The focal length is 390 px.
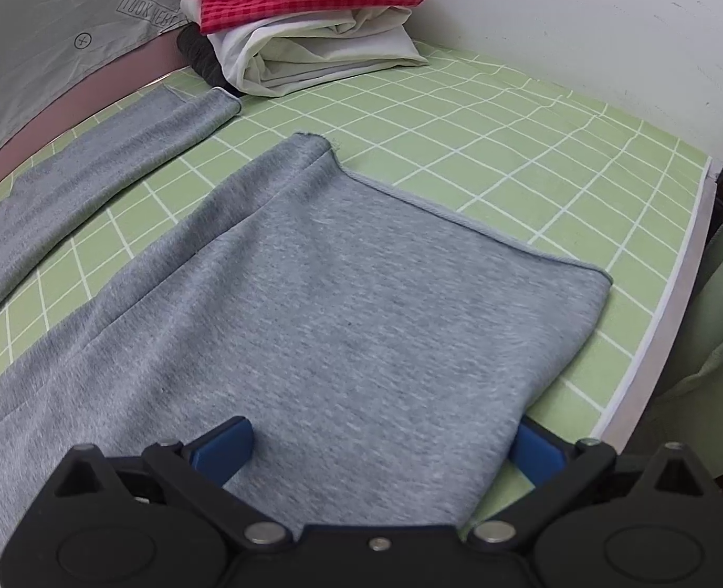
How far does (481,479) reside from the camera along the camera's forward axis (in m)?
0.122

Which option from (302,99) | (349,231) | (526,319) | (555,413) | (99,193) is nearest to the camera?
(555,413)

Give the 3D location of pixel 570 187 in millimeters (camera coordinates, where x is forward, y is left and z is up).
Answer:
(248, -150, 80)

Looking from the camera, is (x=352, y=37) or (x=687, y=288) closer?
(x=687, y=288)

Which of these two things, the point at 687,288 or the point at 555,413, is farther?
the point at 687,288

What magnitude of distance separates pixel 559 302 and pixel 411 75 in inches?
12.97

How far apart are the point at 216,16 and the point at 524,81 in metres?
0.351

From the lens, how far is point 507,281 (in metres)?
0.193

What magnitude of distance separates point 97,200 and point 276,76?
225 millimetres

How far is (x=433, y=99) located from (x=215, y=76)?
0.821 ft

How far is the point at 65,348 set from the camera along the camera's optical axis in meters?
0.179

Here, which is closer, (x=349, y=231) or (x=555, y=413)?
(x=555, y=413)

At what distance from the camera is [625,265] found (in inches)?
7.81

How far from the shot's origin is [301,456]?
0.141 meters

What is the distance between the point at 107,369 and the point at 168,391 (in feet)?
0.156

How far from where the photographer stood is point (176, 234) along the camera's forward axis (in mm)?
200

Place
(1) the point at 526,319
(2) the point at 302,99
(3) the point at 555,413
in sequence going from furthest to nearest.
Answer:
(2) the point at 302,99 → (1) the point at 526,319 → (3) the point at 555,413

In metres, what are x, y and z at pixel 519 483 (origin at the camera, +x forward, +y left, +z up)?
(0.129, -0.060, -0.072)

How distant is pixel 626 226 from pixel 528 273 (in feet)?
0.338

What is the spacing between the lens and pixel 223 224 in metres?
0.216

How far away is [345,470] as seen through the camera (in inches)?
5.38

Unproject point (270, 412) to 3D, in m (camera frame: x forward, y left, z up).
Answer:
(0.153, 0.038, -0.048)

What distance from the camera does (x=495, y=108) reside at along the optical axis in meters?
0.332
